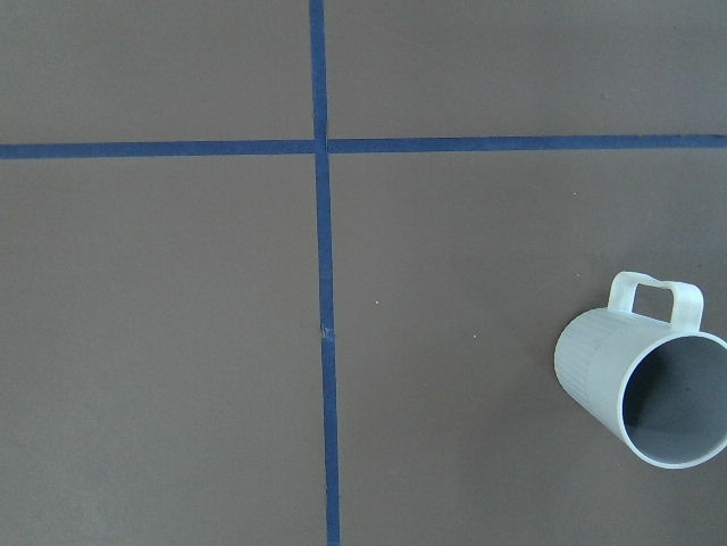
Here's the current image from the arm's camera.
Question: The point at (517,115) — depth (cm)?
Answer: About 37.8 cm.

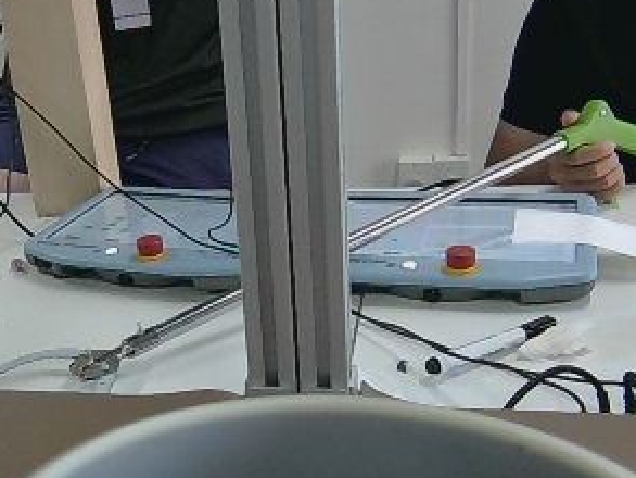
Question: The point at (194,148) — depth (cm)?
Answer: About 151.6 cm.

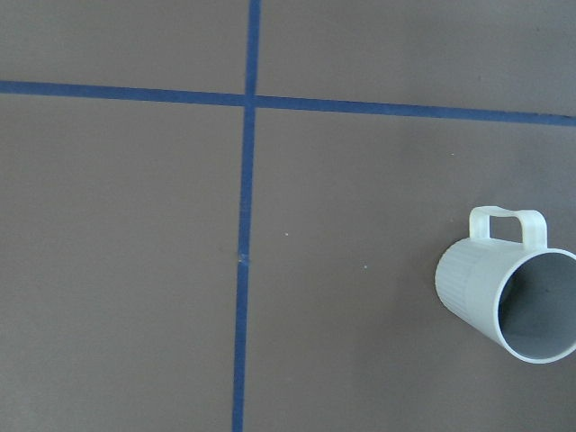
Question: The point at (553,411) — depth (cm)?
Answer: About 41.1 cm.

